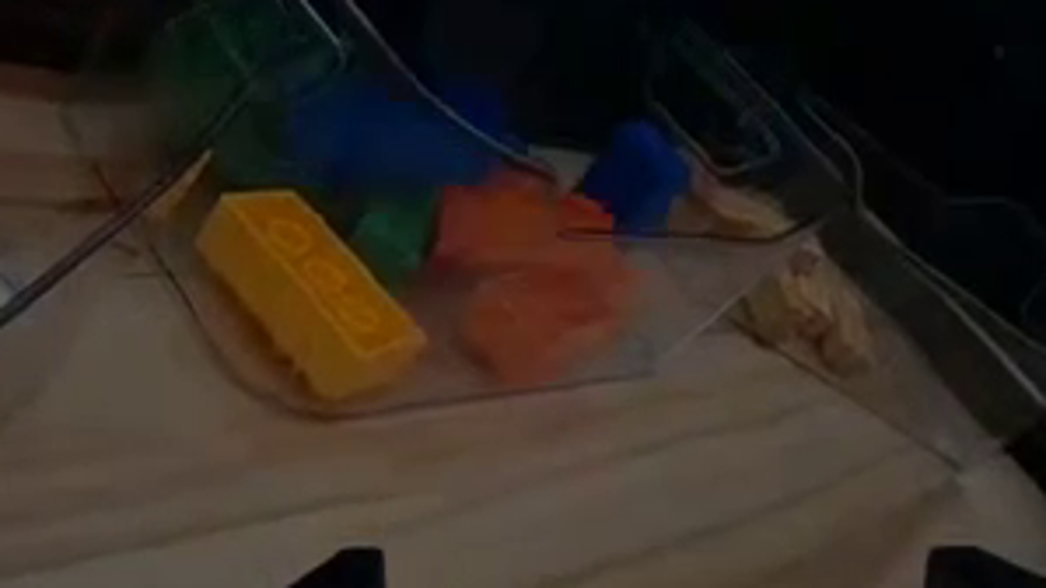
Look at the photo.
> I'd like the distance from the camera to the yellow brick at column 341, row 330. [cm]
roughly 32.9 centimeters
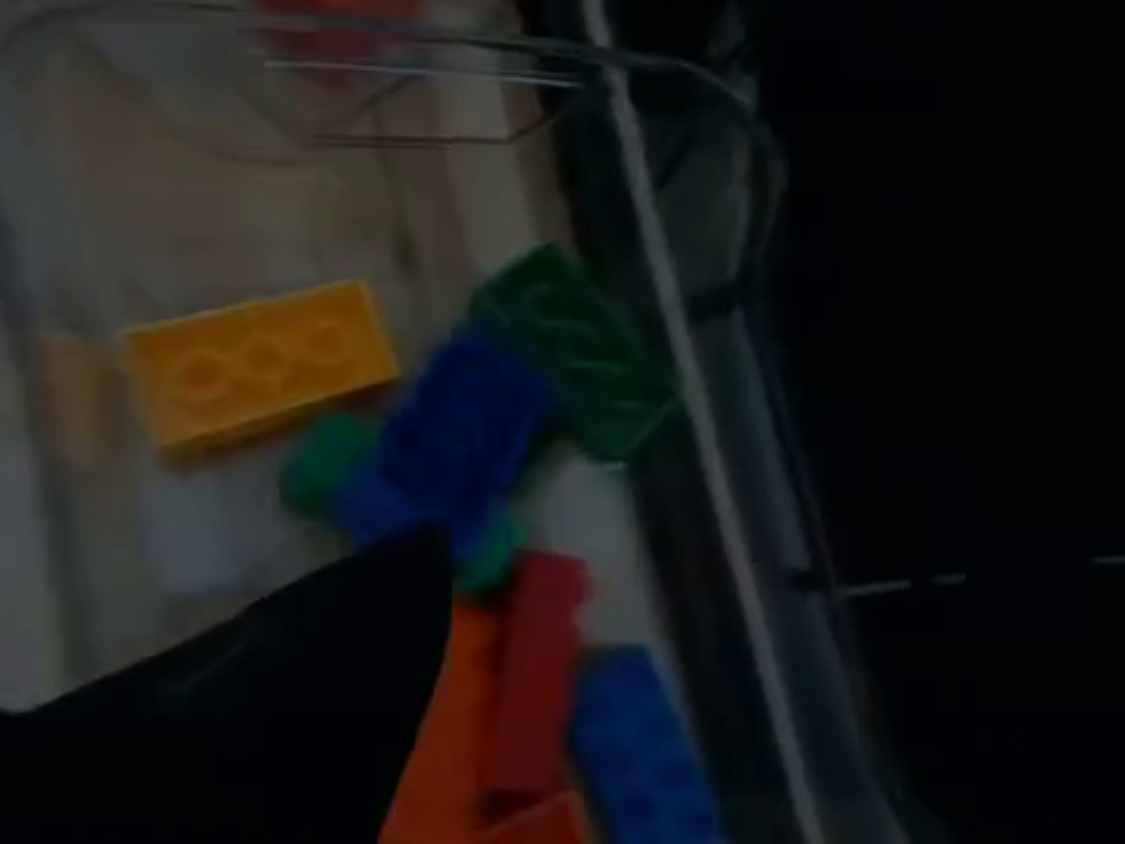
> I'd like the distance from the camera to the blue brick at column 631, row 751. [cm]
roughly 22.0 centimeters
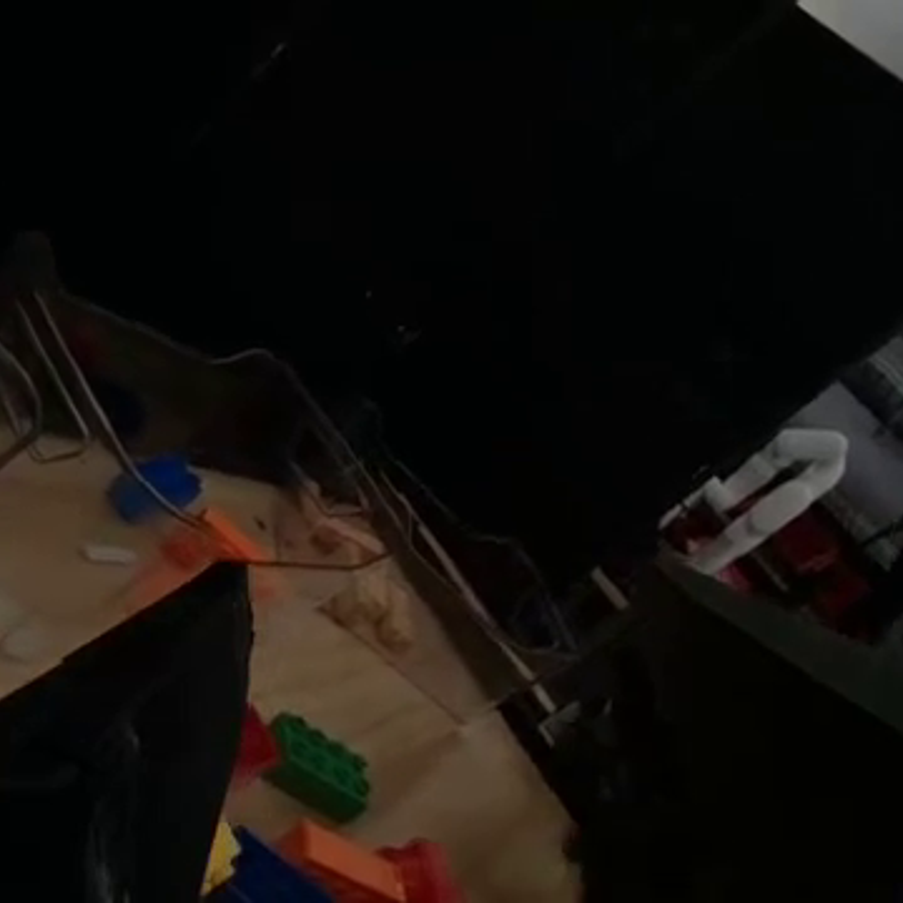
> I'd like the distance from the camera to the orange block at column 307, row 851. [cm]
roughly 36.6 centimeters
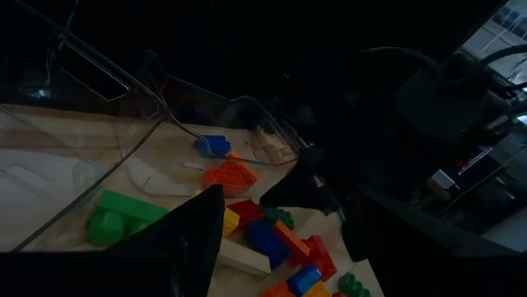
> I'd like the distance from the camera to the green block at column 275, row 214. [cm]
roughly 42.5 centimeters
